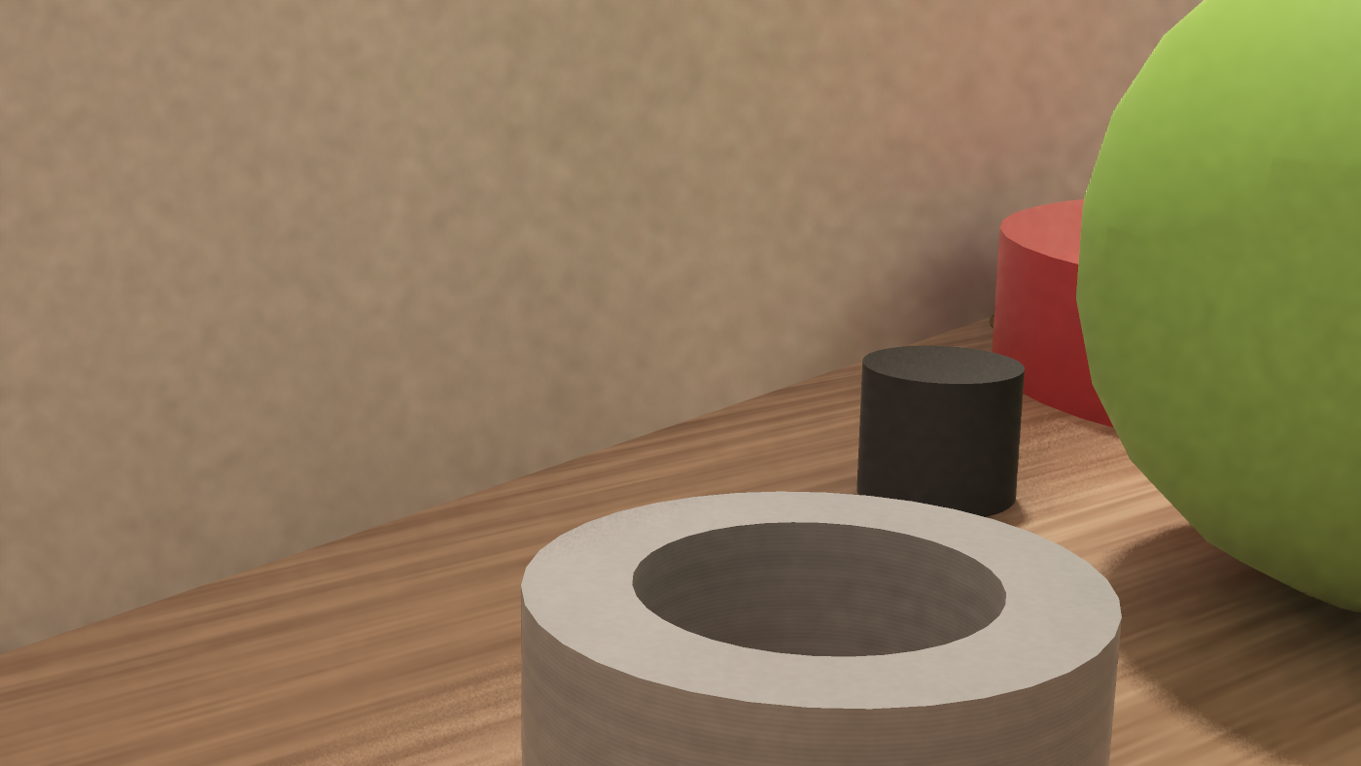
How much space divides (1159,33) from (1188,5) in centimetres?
1.7

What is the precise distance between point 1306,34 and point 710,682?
91mm

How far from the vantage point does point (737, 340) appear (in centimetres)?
28.0

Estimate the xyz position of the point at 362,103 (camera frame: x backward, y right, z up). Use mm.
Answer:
(-208, -38, 33)

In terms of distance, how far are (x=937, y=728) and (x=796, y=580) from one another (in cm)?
4.1

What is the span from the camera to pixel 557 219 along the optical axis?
24.0 centimetres

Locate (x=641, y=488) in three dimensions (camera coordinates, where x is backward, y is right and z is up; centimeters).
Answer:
(-23.9, -0.5, -1.4)

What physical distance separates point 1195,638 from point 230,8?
125mm

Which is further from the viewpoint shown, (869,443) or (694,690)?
(869,443)

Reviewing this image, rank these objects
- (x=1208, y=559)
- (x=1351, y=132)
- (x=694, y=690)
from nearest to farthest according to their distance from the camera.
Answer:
(x=694, y=690) < (x=1351, y=132) < (x=1208, y=559)

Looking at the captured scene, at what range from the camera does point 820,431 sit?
0.268 meters

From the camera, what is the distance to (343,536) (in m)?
0.217

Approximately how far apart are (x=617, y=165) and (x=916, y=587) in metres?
0.102

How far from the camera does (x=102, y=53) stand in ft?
0.588

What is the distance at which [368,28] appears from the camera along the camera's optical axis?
207 millimetres

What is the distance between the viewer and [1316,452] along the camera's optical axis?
0.169 m

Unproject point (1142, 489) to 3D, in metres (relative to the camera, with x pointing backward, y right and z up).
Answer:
(-0.242, 0.063, -0.015)

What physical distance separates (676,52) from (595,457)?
0.060 m

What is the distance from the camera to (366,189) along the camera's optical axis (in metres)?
0.211

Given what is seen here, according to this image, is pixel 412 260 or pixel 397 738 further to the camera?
pixel 412 260

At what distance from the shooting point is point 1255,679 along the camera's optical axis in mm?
180

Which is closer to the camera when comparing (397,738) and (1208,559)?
(397,738)

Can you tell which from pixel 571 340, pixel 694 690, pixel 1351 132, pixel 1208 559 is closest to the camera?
pixel 694 690
